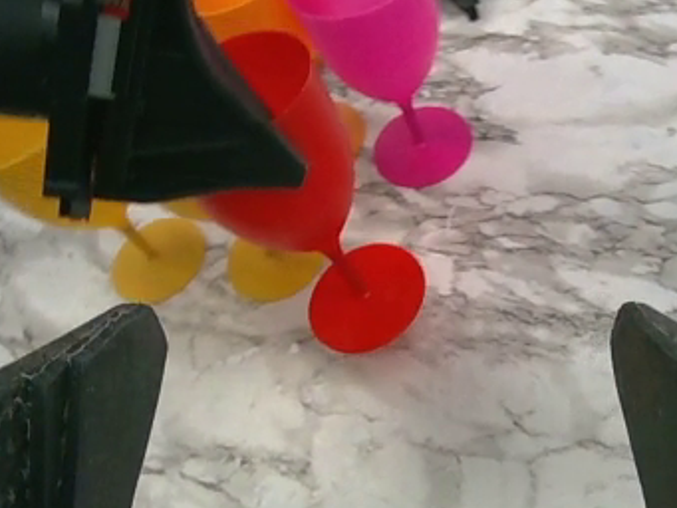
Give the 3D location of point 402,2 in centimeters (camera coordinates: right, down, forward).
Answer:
(3.5, -13.6, 41.6)

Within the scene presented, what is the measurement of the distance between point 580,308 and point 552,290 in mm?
21

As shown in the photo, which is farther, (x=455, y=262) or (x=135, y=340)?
(x=455, y=262)

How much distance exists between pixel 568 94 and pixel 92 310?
15.06 inches

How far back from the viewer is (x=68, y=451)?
4.55 inches

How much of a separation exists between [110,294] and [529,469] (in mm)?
332

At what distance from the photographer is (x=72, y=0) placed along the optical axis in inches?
9.15

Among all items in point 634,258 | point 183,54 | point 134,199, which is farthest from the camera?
point 634,258

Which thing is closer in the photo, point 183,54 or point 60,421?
point 60,421

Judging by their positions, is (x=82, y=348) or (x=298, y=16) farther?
(x=298, y=16)

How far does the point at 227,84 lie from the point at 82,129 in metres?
0.056

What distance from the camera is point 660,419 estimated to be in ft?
0.389

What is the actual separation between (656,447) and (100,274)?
1.770ft

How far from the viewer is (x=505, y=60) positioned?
1.925 feet

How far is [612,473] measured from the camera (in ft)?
1.339

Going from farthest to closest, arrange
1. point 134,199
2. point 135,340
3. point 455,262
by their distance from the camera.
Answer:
point 455,262 → point 134,199 → point 135,340

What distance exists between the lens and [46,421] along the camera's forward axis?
0.109 metres

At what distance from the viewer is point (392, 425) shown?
466 millimetres

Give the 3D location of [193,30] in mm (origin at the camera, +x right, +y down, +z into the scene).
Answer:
(-48, -75, 262)

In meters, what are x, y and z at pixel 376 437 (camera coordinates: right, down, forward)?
(0.023, 0.108, 0.464)

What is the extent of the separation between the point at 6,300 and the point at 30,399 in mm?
563

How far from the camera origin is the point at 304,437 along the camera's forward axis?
0.480 metres

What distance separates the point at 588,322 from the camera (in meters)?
0.456
